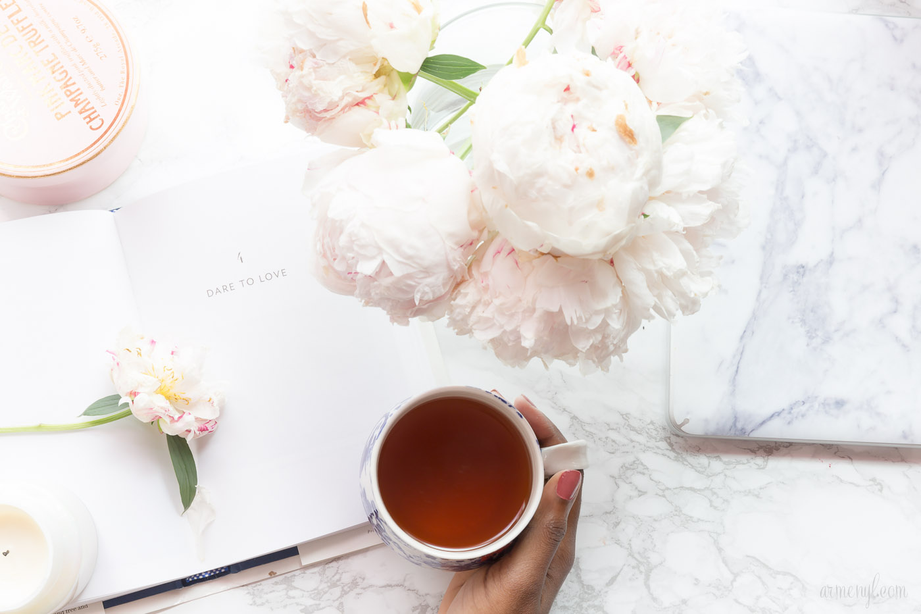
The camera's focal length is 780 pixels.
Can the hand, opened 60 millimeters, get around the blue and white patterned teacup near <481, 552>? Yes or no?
no
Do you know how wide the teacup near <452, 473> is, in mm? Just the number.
93
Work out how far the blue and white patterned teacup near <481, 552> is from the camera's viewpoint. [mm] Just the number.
363
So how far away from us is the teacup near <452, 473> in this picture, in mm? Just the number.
411
